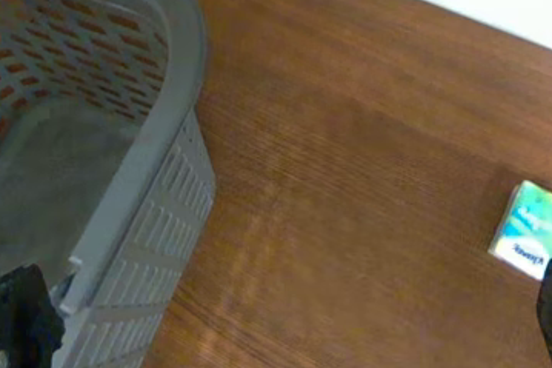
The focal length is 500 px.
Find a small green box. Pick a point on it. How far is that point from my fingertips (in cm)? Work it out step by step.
Where the fingertips would meet: at (294, 290), depth ≈ 9.5 cm
Small green box: at (531, 230), depth ≈ 45.4 cm
Ahead = object depth − fingertip depth = 45.4 − 9.5 = 35.9 cm
Right of the fingertips ≈ 21.3 cm
Down from the fingertips ≈ 7.2 cm
Straight-line distance = √(ahead² + right² + down²) = √(35.9² + 21.3² + 7.2²) = 42.4 cm
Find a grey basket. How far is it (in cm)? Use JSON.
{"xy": [114, 6], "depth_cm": 29.3}
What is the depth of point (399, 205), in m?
0.497
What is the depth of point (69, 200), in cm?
50.1
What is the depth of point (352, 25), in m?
0.581
